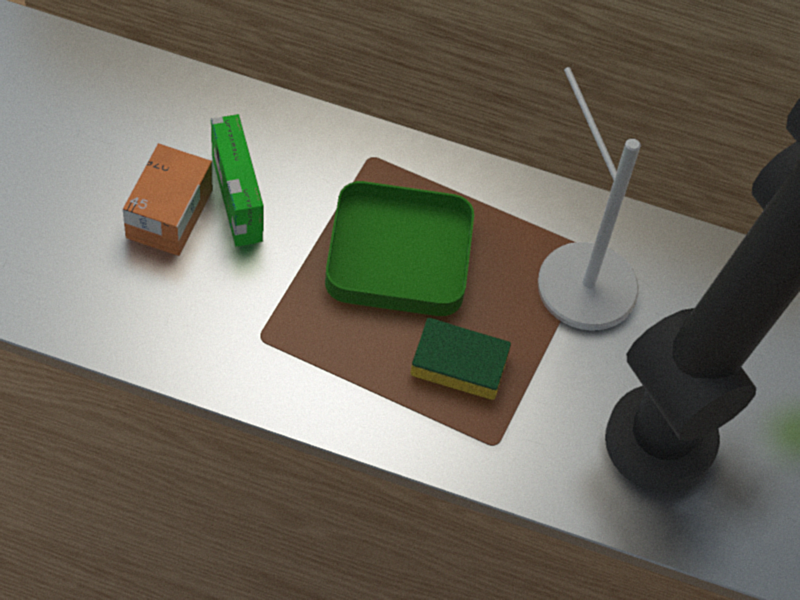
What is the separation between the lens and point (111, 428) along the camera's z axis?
283.8 centimetres

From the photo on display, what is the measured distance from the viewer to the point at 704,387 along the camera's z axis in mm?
1960

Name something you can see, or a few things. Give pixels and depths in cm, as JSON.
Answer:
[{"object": "sponge", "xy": [460, 358], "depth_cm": 218.2}, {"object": "box", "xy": [168, 199], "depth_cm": 223.5}]

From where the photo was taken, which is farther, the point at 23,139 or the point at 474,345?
the point at 23,139

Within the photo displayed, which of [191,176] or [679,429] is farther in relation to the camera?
[191,176]

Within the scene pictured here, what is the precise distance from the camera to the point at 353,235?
90.71 inches

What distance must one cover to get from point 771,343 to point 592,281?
0.254 m

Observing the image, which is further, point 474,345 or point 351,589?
point 351,589

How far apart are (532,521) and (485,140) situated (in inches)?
35.03

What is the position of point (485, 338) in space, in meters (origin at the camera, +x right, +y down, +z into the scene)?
(0.110, 0.050, 2.201)

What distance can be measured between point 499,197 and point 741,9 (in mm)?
433

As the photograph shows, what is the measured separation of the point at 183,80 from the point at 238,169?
24.8 cm

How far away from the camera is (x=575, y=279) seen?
2281 mm

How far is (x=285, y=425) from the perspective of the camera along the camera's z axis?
2151 mm

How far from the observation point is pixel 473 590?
2735 mm

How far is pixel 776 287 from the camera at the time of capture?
1836mm

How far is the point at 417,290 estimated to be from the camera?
2265 mm

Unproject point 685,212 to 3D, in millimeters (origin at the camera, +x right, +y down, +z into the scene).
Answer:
(469, -144, 2798)
